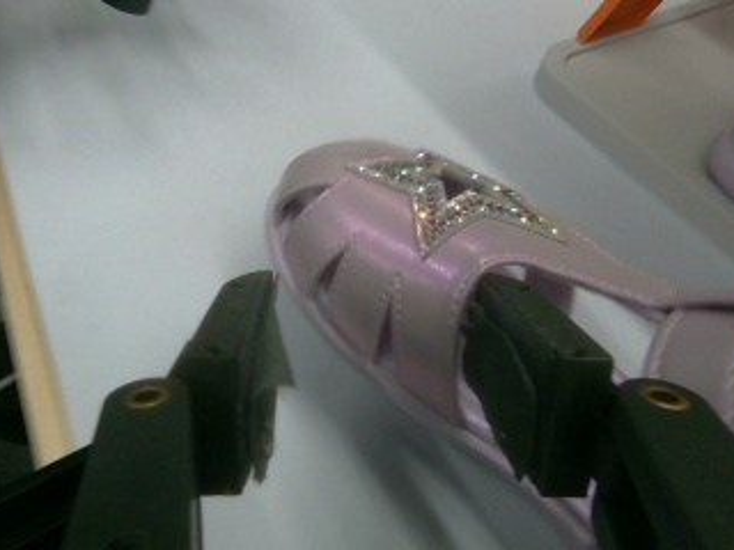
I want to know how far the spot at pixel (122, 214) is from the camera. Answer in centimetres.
About 17.6 centimetres.

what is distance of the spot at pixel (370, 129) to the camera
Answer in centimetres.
About 21.4 centimetres.

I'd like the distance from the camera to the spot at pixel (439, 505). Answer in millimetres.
About 133 millimetres.

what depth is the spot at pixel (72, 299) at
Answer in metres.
About 0.155 metres.

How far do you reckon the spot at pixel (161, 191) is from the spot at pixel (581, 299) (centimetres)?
About 15.5 centimetres.

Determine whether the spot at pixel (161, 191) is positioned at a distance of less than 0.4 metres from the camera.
Yep.

